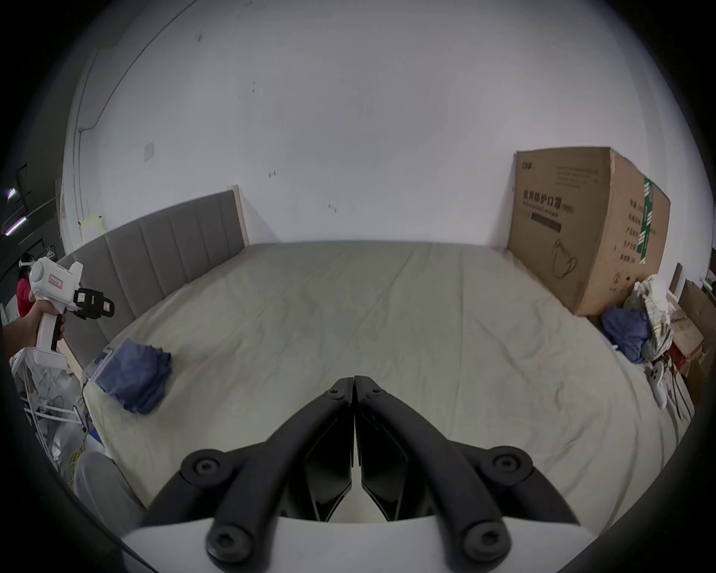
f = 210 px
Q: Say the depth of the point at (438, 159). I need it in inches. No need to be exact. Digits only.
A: 32
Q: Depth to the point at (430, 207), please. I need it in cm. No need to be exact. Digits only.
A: 94
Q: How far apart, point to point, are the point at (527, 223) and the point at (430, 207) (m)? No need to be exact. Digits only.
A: 0.47
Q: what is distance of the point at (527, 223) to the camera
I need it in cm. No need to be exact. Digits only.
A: 71
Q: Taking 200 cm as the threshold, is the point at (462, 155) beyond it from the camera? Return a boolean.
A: False
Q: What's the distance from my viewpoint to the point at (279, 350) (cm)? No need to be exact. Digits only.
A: 41
